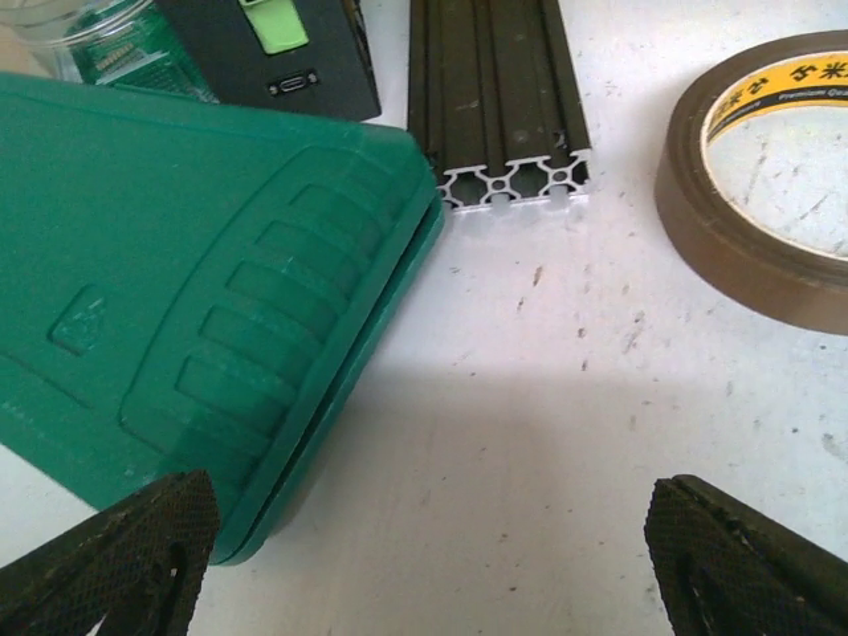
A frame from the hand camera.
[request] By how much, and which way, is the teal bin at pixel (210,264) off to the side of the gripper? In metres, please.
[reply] 0.056 m left
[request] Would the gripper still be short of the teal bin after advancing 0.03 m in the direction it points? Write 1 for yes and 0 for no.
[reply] 1
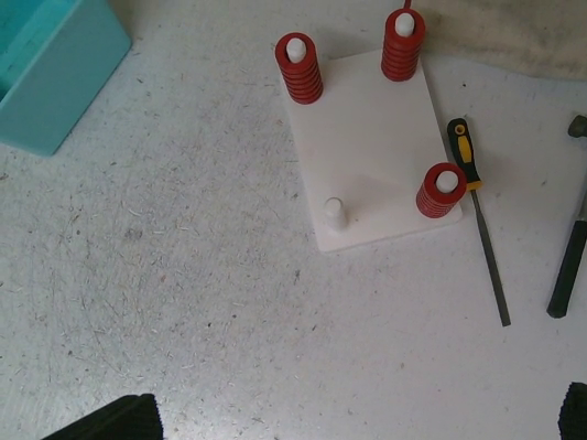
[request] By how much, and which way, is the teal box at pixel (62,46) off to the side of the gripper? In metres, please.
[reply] 0.224 m left
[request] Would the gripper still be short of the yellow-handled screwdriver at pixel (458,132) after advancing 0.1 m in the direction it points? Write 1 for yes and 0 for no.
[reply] 1
